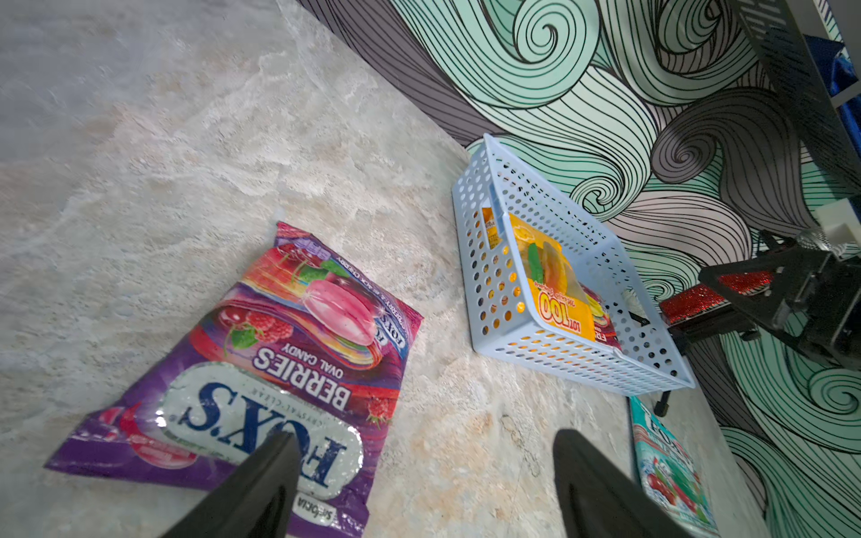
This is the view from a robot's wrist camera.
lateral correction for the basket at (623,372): right
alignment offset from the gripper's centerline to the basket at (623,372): right 9.2 in, down 6.7 in
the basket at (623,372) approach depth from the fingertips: 8.1 in
